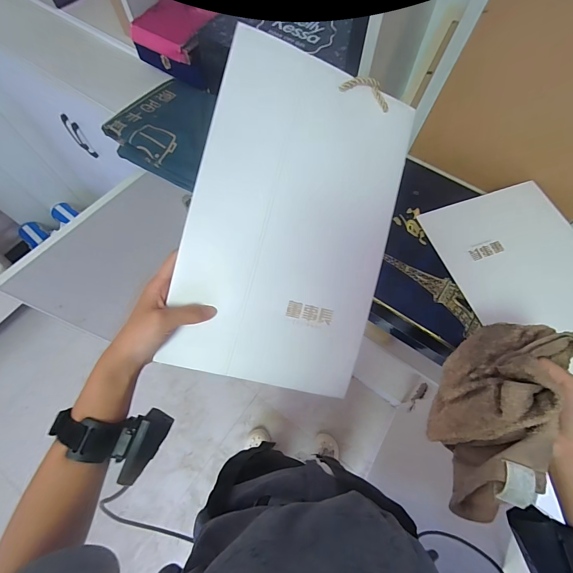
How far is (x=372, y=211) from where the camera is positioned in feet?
1.22

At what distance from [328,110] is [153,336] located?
0.980ft

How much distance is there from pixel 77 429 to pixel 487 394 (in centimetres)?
39.3

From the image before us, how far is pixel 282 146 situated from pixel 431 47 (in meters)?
0.47

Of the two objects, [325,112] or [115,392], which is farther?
[325,112]

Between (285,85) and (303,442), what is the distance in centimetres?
125.0

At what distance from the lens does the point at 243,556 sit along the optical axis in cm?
22.4

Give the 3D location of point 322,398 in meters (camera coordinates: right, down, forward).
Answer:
(0.147, 0.455, 1.289)

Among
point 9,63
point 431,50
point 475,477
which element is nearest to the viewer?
point 475,477

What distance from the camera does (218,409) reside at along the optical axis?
1.32 metres

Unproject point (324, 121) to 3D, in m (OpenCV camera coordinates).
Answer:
(0.042, -0.181, 0.349)

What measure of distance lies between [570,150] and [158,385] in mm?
1375

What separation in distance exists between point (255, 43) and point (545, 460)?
0.48m

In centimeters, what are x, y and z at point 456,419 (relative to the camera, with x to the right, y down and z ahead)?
(17.8, 13.8, 33.2)

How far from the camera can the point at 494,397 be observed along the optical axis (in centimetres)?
31.3

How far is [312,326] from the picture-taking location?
35.9 centimetres

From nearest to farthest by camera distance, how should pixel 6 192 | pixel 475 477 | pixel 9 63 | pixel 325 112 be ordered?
1. pixel 475 477
2. pixel 325 112
3. pixel 9 63
4. pixel 6 192

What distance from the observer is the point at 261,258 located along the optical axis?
344 mm

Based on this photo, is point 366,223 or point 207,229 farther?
point 366,223

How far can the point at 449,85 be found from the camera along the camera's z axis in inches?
20.80

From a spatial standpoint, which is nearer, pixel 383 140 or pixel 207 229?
pixel 207 229

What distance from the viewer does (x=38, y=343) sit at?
5.149ft

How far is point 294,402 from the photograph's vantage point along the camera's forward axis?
1.32 meters
